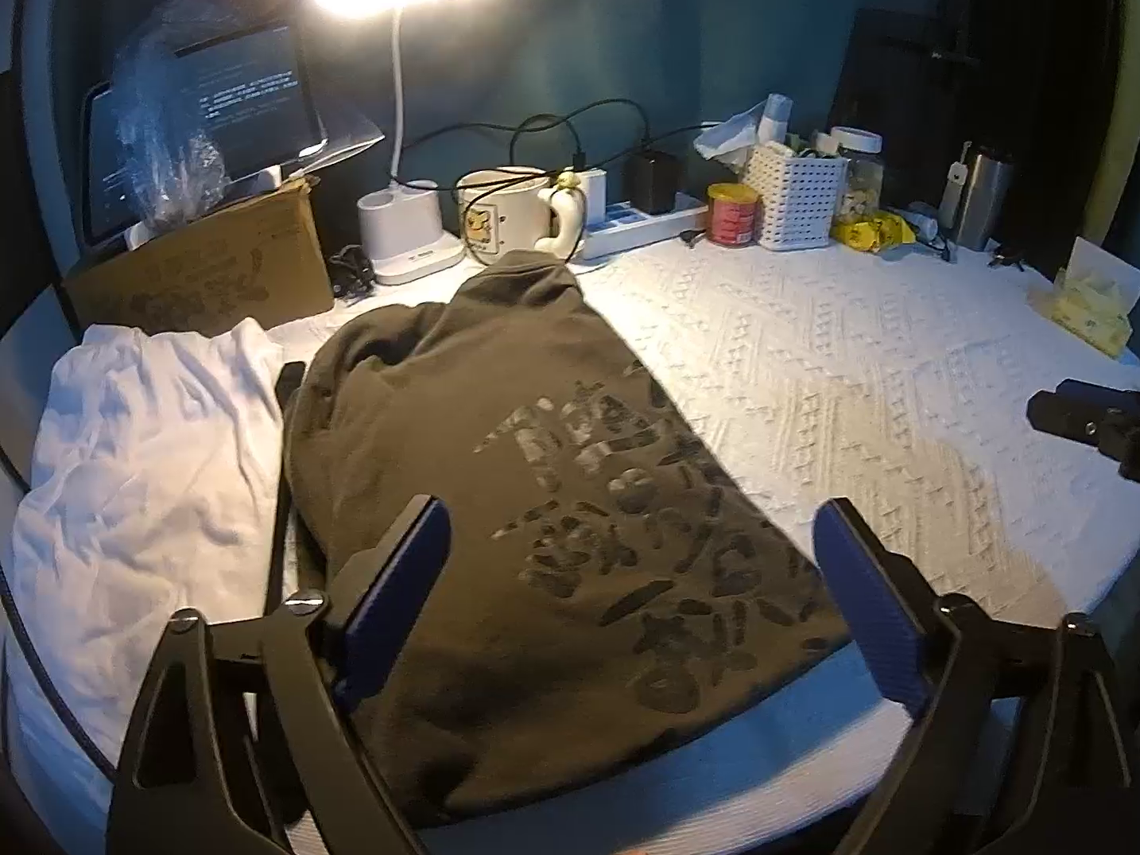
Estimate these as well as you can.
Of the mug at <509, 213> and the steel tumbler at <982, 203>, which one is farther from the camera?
the steel tumbler
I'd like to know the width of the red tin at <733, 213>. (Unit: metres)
0.056 metres
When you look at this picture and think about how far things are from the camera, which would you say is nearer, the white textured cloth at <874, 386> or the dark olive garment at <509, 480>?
the dark olive garment
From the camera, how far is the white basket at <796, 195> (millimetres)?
501 millimetres
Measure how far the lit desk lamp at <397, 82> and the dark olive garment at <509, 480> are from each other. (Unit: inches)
14.9 inches
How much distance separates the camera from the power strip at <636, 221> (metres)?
0.518 metres
